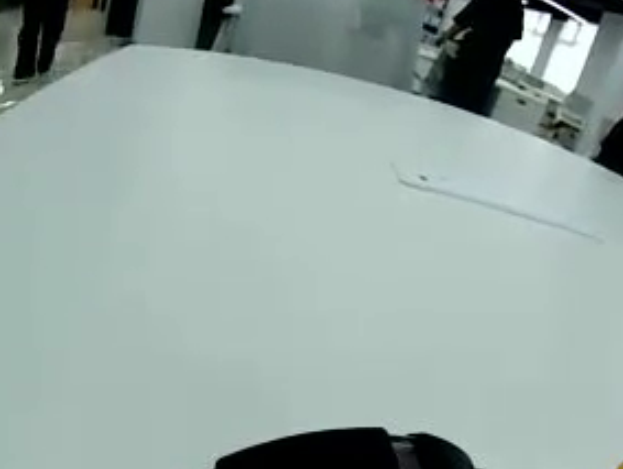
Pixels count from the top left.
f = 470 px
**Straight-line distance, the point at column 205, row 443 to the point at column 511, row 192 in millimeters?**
540 mm

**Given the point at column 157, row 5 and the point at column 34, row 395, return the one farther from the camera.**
the point at column 157, row 5

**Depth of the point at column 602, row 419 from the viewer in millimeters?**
232 mm

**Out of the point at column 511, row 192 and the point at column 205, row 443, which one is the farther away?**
the point at column 511, row 192

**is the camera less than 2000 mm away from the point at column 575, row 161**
yes

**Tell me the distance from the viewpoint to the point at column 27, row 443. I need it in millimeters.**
146 mm

